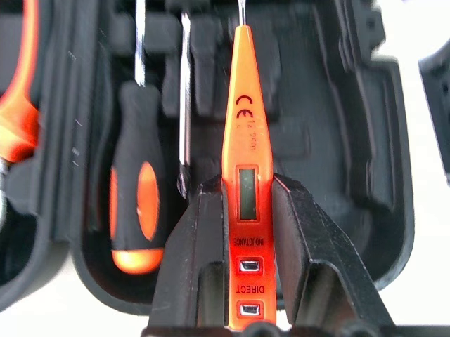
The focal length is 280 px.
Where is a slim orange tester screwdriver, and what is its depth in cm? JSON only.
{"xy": [247, 165], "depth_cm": 9.0}
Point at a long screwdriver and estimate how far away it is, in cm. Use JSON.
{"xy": [138, 203], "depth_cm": 11.2}
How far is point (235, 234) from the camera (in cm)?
9.0
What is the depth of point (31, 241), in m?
0.115
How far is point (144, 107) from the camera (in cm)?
12.5
